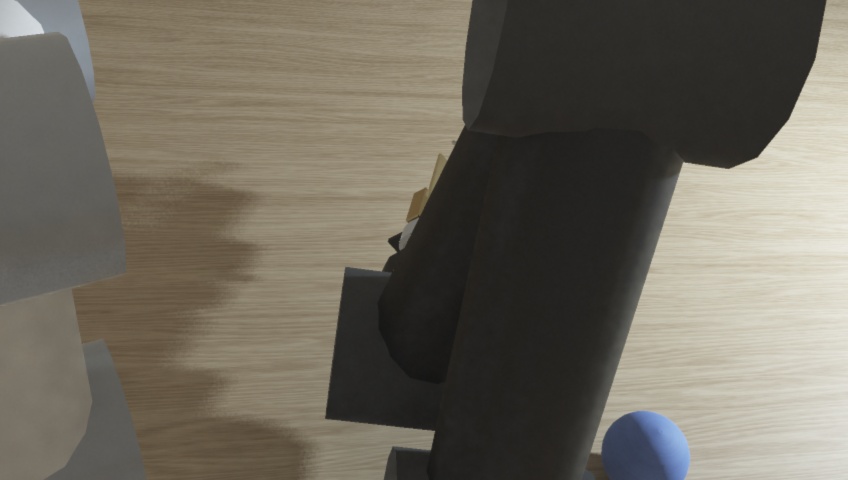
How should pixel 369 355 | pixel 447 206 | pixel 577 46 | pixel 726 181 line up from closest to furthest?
pixel 577 46 → pixel 447 206 → pixel 369 355 → pixel 726 181

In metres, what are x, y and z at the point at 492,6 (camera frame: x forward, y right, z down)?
(0.318, 0.027, -0.093)

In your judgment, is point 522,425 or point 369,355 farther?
point 369,355

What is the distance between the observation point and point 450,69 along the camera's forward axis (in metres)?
1.041

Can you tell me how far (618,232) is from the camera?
0.339 meters

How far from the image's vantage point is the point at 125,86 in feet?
2.960

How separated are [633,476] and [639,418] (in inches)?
1.73

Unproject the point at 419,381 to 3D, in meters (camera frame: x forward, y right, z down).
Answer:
(0.523, -0.003, 0.092)

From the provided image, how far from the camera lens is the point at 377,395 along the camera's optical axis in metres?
0.526

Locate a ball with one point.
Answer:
[645, 448]

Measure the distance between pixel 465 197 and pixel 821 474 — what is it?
0.479m

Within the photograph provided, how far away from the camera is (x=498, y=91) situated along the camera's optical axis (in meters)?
0.305

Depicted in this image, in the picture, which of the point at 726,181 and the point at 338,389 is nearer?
the point at 338,389

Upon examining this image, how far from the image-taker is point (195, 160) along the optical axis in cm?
83.3

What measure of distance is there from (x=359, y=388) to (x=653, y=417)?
241mm

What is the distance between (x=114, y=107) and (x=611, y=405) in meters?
0.602

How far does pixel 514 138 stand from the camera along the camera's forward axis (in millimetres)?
344

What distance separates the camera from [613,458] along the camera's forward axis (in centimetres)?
61.0
